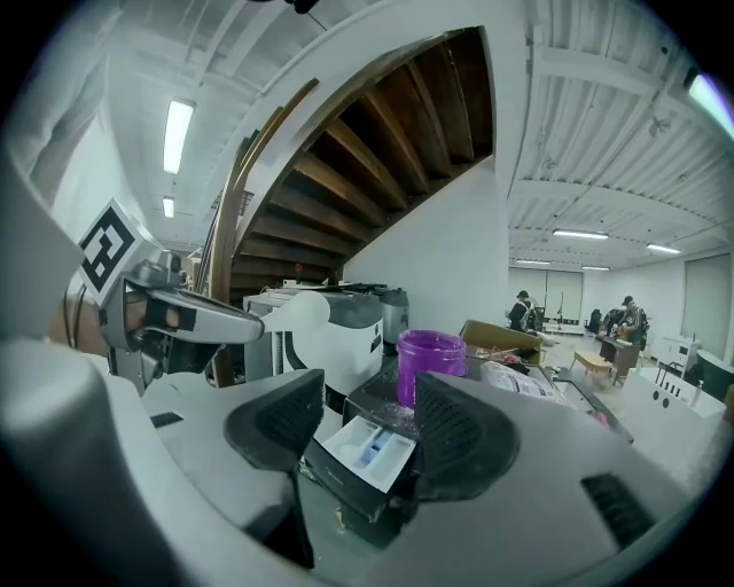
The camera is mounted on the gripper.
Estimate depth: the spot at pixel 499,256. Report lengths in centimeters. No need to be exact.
136 centimeters.
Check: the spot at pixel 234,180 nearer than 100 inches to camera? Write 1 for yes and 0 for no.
1
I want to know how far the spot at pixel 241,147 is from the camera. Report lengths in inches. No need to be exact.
It's roughly 42 inches from the lens.
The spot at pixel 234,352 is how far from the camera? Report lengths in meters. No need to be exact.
About 1.36 meters.
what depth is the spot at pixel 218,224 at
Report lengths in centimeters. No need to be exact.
I'd say 108 centimeters.
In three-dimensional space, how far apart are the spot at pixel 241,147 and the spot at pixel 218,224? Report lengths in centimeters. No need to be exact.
Somewhere around 73 centimeters.
